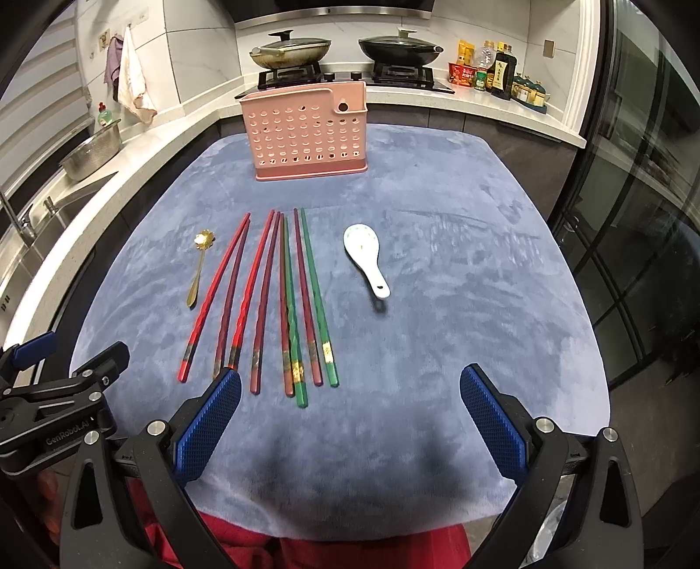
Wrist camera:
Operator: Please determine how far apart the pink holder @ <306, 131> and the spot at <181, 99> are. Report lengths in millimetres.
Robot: 714 mm
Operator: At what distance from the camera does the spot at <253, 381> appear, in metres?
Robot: 0.212 m
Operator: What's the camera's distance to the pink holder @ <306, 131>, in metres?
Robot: 0.340 m
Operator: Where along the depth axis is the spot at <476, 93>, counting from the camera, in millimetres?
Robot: 757 mm
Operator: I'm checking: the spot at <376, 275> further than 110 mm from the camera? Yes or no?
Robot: yes
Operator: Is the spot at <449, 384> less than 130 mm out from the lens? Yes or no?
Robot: no
